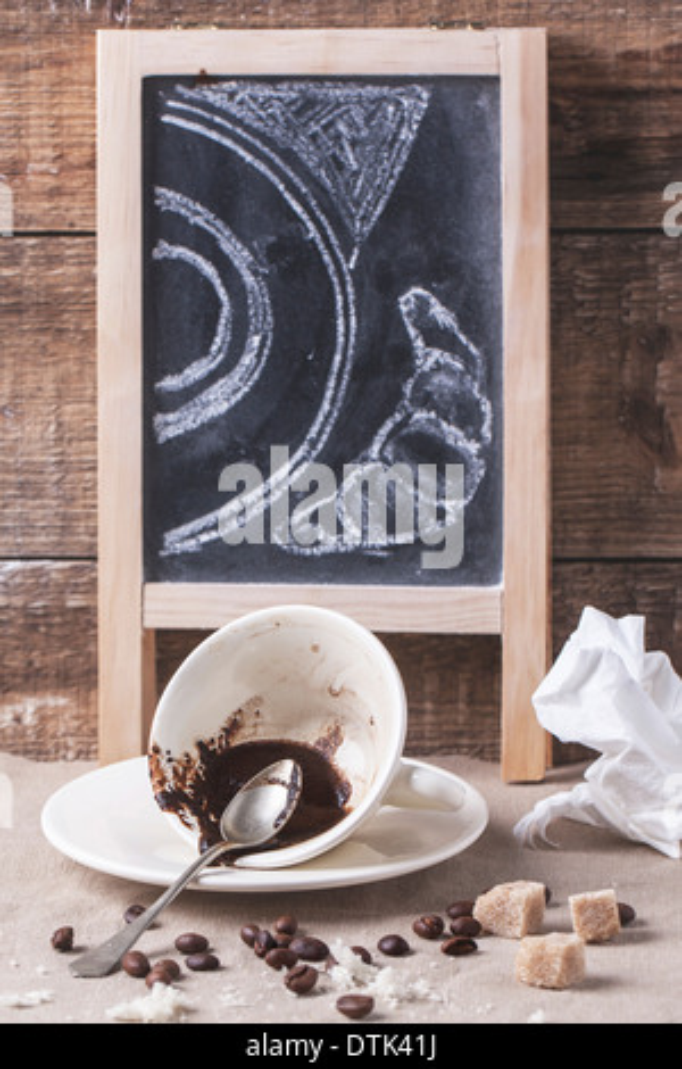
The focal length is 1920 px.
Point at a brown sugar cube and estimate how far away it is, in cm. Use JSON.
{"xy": [512, 908], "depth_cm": 61.2}
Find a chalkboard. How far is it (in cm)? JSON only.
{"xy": [323, 349], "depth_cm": 76.4}
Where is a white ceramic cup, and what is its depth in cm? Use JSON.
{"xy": [294, 706], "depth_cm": 69.7}
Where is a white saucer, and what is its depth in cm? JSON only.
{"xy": [160, 854], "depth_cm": 65.0}
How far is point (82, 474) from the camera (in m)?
0.80
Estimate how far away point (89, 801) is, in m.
0.69
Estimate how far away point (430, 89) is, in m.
0.76
